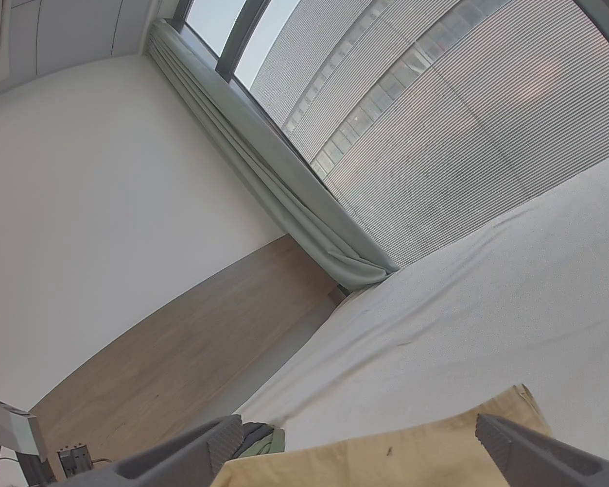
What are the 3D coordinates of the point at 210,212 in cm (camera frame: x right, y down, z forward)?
(-47.6, -16.3, 128.7)

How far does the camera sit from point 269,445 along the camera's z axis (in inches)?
14.42

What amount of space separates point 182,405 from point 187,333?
0.873ft

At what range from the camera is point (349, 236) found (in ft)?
3.79

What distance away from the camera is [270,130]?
1.25m

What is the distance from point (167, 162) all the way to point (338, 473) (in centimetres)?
152.1

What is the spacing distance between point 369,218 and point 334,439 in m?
1.01

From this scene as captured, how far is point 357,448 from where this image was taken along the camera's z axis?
0.651ft

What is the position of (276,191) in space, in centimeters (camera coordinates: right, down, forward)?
(-13.9, -25.4, 125.3)

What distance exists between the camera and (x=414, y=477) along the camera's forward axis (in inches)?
5.69

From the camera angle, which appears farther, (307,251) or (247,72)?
(247,72)

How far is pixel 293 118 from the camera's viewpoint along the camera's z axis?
128.7 centimetres

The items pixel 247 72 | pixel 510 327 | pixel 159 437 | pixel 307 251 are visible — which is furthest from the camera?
pixel 247 72

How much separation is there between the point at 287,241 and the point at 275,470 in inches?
45.11

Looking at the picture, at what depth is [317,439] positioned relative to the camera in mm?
320

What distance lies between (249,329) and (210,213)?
0.62 metres

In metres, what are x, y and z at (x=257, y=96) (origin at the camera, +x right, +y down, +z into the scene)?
(-0.290, -0.841, 1.398)

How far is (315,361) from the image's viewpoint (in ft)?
2.25

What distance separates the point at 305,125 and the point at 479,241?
3.252 feet

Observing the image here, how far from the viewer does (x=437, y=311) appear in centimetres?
44.0

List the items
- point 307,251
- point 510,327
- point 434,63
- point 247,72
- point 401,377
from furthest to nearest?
point 247,72
point 307,251
point 434,63
point 401,377
point 510,327

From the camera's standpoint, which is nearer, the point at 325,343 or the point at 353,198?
the point at 325,343

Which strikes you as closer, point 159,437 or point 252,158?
point 159,437
